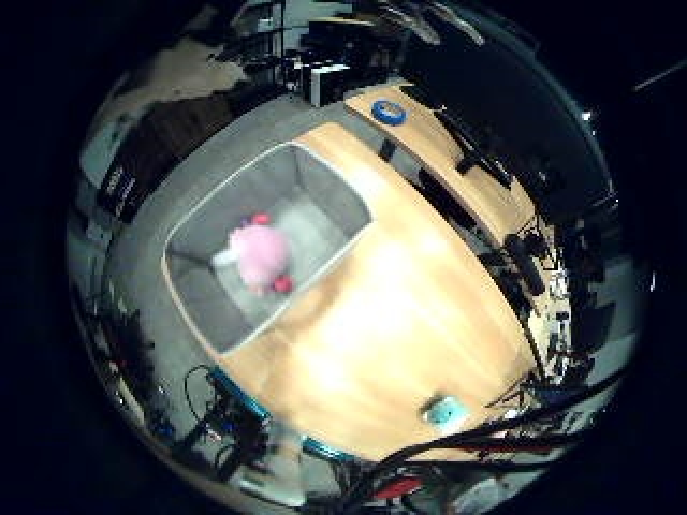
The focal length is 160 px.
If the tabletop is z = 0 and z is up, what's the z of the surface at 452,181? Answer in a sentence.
It's 62 millimetres up.
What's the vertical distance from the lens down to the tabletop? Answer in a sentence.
The camera is at 381 millimetres.
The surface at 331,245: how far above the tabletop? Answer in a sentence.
Its height is 18 millimetres.
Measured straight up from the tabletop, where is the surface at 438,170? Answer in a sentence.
Its height is 62 millimetres.
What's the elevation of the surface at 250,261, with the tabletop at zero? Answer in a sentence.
Its height is 94 millimetres.
